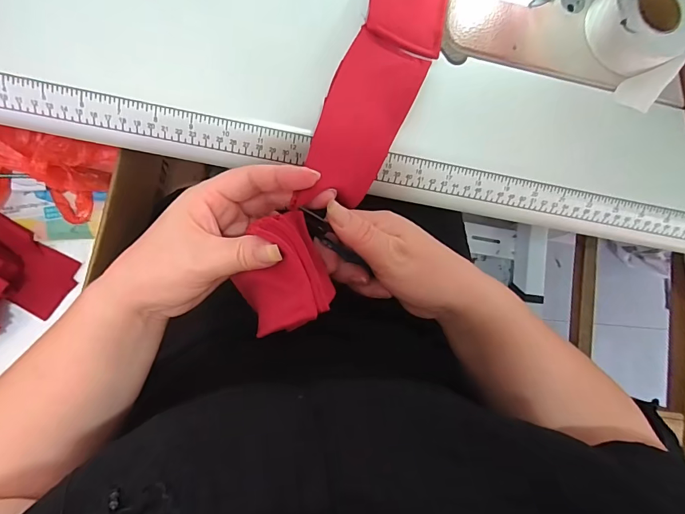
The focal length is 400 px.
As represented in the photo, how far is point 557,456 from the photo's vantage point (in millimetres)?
217

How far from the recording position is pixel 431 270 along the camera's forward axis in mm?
261

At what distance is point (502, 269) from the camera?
3.553ft

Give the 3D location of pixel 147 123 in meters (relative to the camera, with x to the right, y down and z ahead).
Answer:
(-0.144, -0.099, 0.288)

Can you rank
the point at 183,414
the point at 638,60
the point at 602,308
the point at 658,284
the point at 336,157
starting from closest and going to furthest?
the point at 183,414
the point at 336,157
the point at 638,60
the point at 658,284
the point at 602,308

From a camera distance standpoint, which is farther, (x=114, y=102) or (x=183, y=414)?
(x=114, y=102)

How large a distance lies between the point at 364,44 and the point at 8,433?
353 mm

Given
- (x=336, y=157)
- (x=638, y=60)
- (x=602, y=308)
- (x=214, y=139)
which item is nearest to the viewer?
(x=336, y=157)

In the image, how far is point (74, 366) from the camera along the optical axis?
0.824 ft

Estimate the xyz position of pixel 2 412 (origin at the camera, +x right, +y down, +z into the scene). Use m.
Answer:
(-0.212, 0.097, 0.247)

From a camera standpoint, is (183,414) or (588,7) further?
(588,7)

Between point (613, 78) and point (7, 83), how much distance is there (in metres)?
0.472

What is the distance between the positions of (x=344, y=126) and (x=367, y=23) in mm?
92

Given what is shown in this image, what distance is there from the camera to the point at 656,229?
14.42 inches

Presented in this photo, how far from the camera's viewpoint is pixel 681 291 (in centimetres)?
71.1

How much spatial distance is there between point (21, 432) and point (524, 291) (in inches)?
39.99

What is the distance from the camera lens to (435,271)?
0.263 metres

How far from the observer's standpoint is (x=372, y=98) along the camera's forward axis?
0.296 meters

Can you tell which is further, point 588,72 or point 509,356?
point 588,72

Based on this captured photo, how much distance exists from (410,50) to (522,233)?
2.722 ft

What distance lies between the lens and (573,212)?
13.88 inches

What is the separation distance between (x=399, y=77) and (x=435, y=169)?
3.01 inches

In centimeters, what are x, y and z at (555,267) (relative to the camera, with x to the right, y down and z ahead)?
(56.8, 2.4, 110.9)
